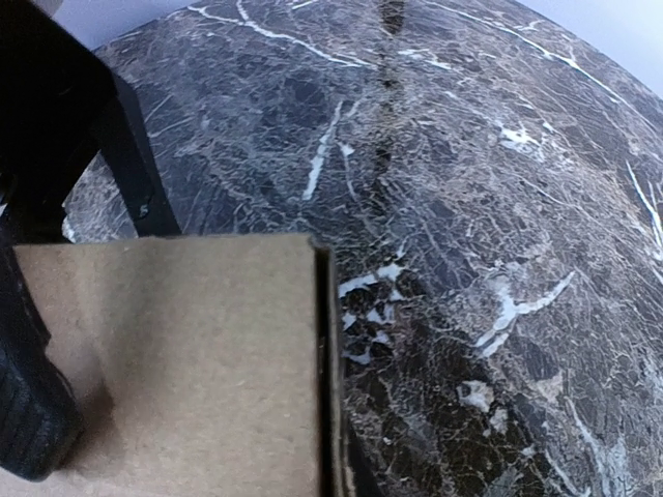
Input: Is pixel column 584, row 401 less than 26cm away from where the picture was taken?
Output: yes
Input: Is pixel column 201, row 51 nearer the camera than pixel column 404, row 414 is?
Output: no
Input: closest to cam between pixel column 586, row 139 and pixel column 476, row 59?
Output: pixel column 586, row 139
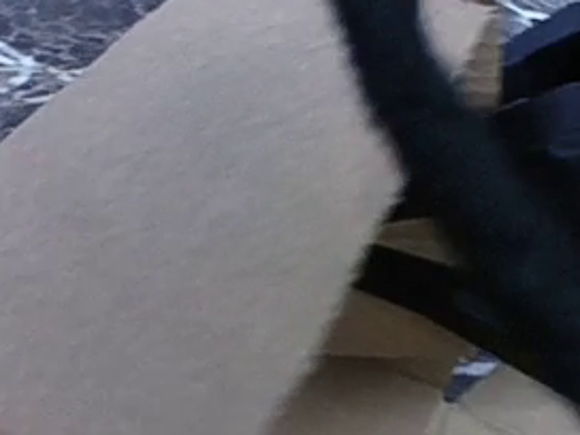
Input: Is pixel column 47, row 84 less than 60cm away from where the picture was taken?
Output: yes
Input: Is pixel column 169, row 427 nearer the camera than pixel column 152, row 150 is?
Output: yes
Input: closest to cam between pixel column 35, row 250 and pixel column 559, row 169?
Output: pixel column 35, row 250
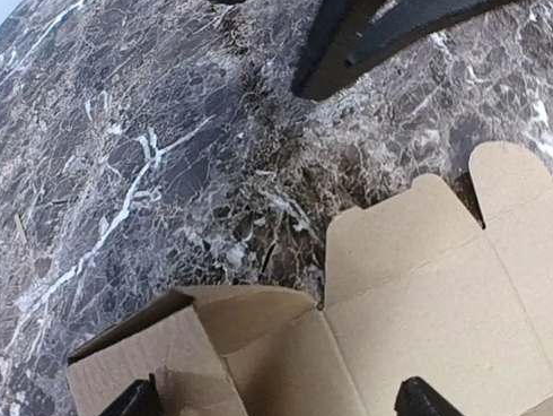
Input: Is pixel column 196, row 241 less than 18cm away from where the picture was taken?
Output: no
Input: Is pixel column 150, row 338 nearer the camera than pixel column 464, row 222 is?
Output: yes
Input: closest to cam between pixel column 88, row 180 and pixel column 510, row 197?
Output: pixel column 510, row 197
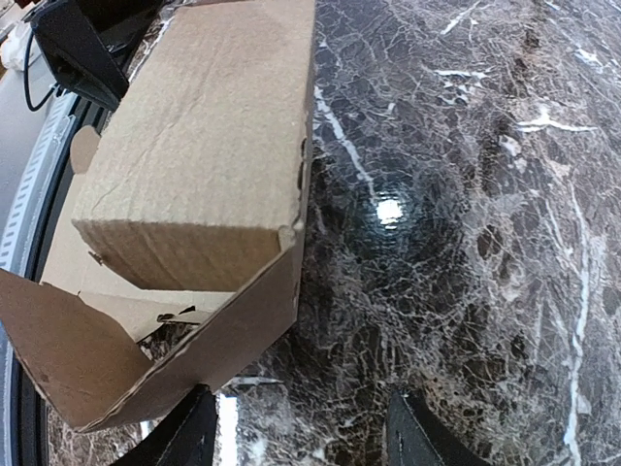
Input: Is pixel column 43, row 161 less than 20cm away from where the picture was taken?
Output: no
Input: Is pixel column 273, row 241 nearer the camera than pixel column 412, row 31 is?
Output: yes
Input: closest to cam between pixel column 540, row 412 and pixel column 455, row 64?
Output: pixel column 540, row 412
